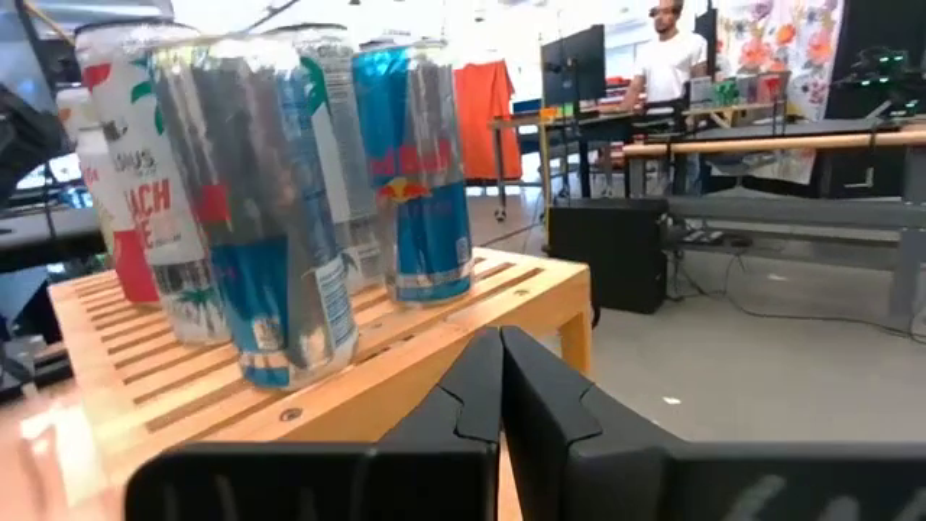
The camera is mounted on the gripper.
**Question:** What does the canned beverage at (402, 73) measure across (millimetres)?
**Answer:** 48 millimetres.

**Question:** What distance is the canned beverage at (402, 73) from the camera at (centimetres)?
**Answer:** 22.6 centimetres.

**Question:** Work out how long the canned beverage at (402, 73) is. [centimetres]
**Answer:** 13.4 centimetres.

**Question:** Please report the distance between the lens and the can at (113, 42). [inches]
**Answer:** 8.0 inches.

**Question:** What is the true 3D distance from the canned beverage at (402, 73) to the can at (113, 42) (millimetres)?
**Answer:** 128 millimetres.

